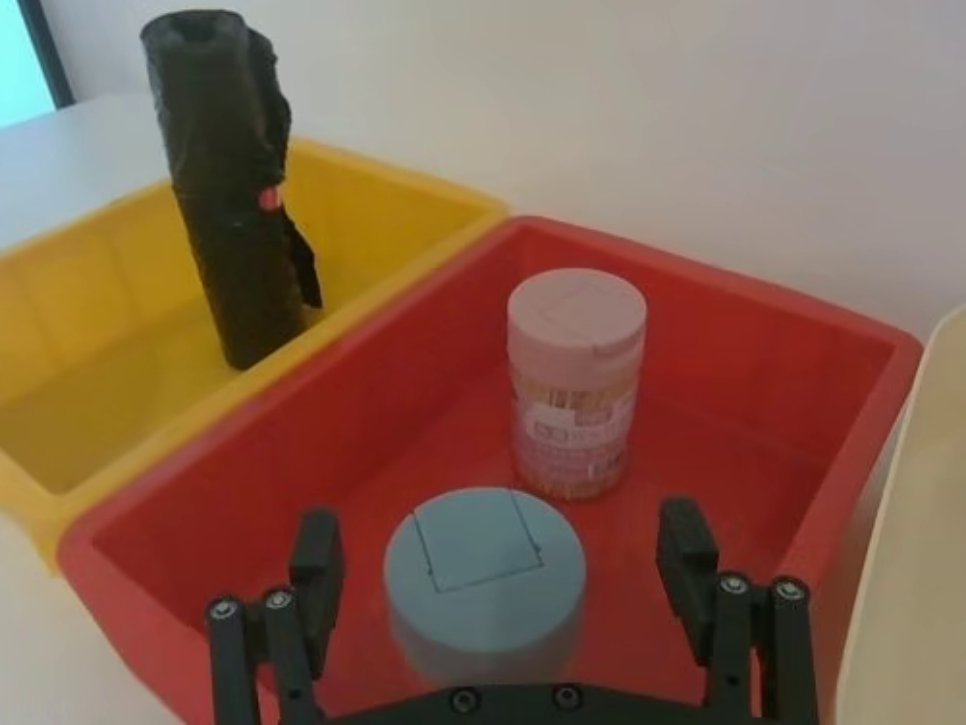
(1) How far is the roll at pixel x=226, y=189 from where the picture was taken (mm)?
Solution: Approximately 313mm.
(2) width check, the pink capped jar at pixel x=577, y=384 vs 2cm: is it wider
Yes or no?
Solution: Yes
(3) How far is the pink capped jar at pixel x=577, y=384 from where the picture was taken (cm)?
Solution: It's about 26.2cm away.
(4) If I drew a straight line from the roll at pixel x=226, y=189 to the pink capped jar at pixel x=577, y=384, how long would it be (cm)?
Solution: It comes to 16.7cm.
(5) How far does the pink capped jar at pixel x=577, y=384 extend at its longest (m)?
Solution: 0.090m.
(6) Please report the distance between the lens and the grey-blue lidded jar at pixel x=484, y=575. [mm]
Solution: Its depth is about 181mm.
